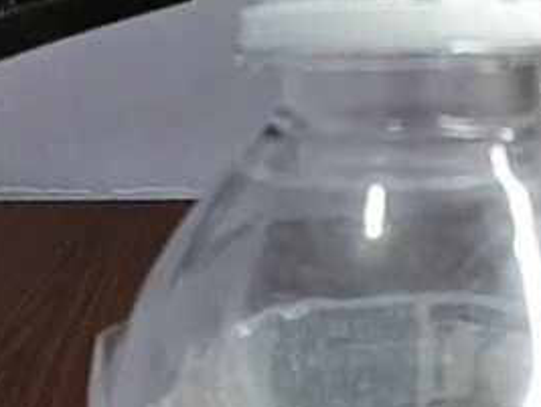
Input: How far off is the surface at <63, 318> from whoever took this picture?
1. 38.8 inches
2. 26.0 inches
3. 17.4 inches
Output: 2.
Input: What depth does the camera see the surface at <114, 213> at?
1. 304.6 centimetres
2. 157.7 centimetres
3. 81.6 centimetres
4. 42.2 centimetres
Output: 3.
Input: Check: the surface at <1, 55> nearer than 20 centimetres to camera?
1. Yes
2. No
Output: 1.
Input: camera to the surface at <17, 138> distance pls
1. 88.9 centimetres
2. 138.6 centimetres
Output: 1.
